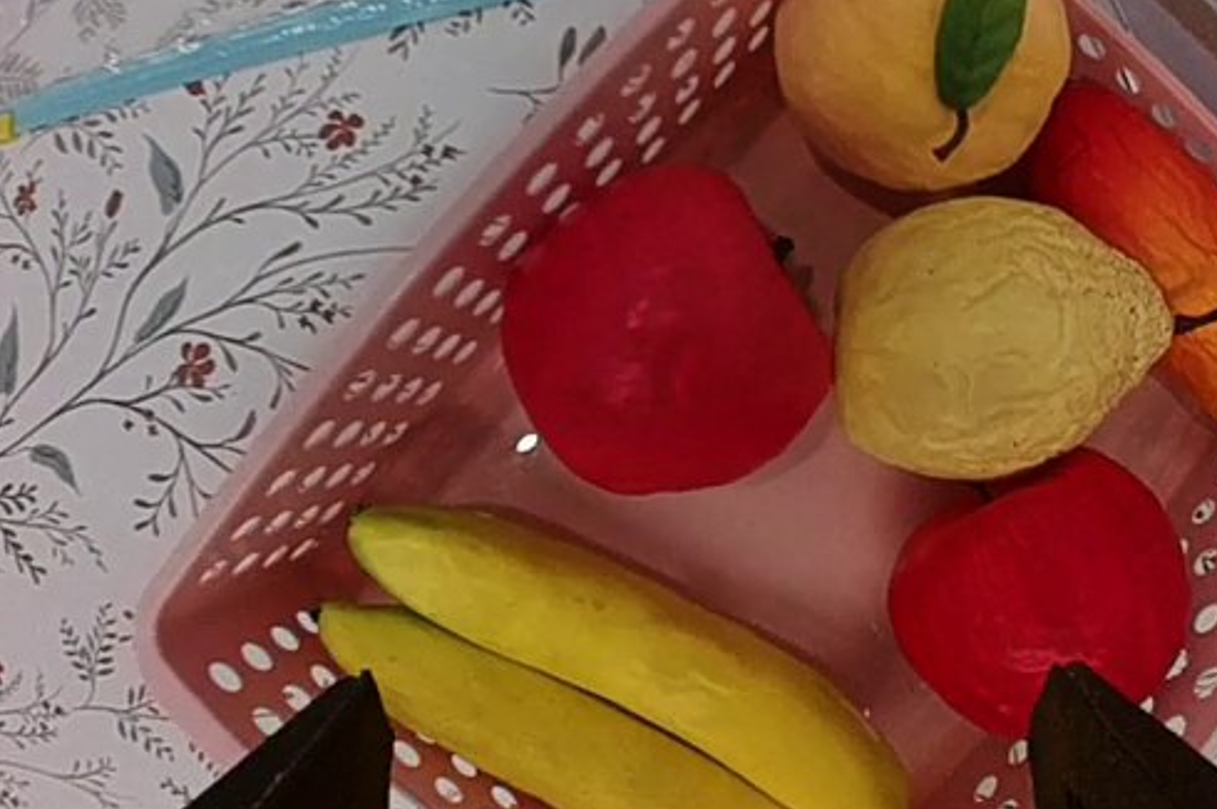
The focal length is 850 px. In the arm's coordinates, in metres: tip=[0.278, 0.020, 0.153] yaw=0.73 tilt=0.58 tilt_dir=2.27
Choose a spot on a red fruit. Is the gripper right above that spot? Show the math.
Red fruit: pixel (671, 363)
Going straight down, the gripper lands at: (697, 547)
Error right in the image ≈ -0.005 m
Error up in the image ≈ 0.049 m
Image right, in the arm's axes = (cos(yaw), sin(yaw)) = (cos(0.73), sin(0.73)) = (0.745, 0.667)
Image up, in the arm's axes = (-sin(yaw), cos(yaw)) = (-0.667, 0.745)
Move = error right · image right + error up · image up = -0.005 · (0.745, 0.667) + 0.049 · (-0.667, 0.745) = (-0.036, 0.033) m
New position = tip + move = (0.278, 0.020) + (-0.036, 0.033) = (0.242, 0.053) m
Length of the move = √((-0.036)² + 0.033²) = 0.049 m
Lined up (within 0.02 m)? 0.049 ≥ 0.02, so no
